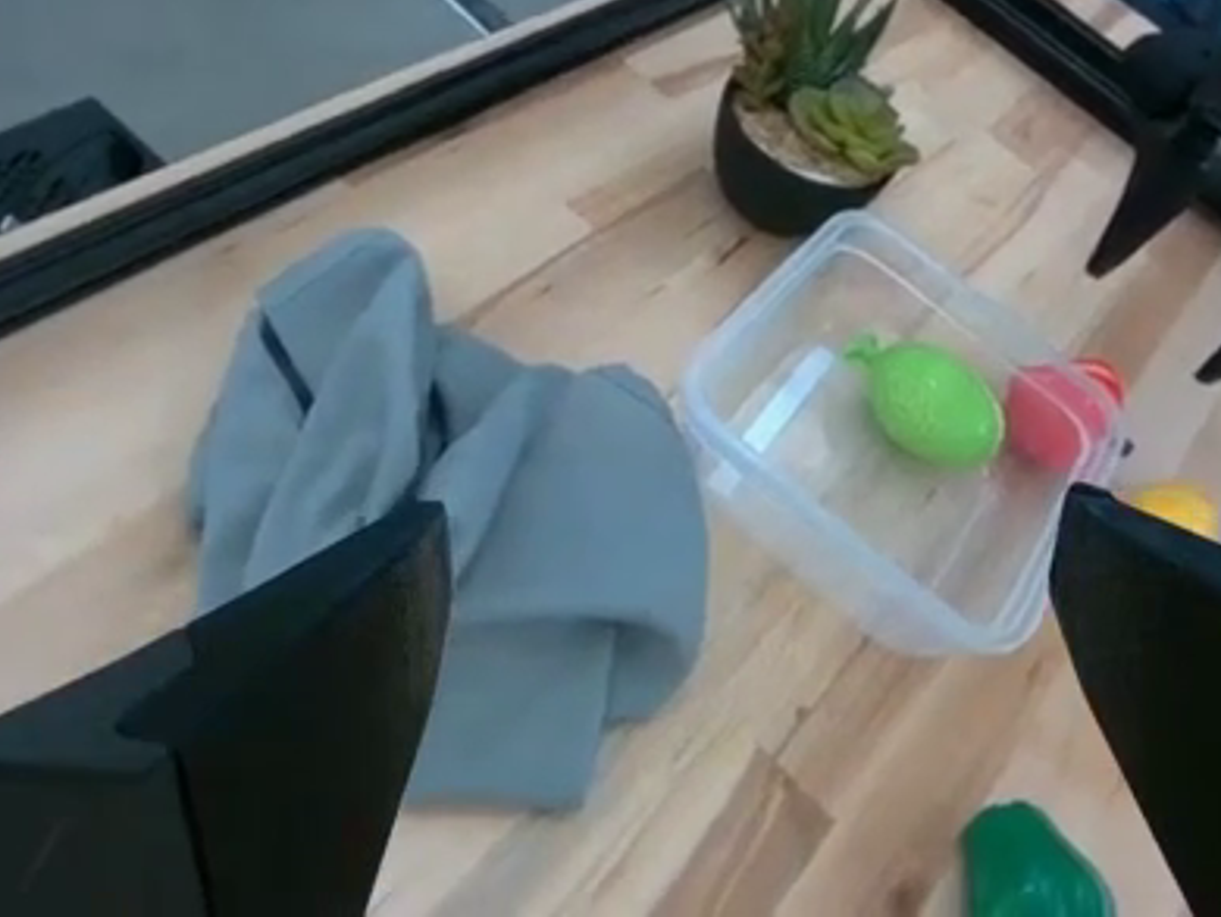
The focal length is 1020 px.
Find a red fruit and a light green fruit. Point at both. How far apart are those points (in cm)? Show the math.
Red fruit: pixel (1056, 405), depth ≈ 48.5 cm
Light green fruit: pixel (937, 411), depth ≈ 47.1 cm
Gap in the image plane ≈ 6.1 cm
Depth gap = 48.5 - 47.1 = 1.4 cm
Distance = √(gap in the image plane² + depth gap²) = √(6.1² + 1.4²) = 6.3 cm
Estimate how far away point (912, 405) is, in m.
0.47
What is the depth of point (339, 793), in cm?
7.9
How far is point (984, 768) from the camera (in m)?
0.42
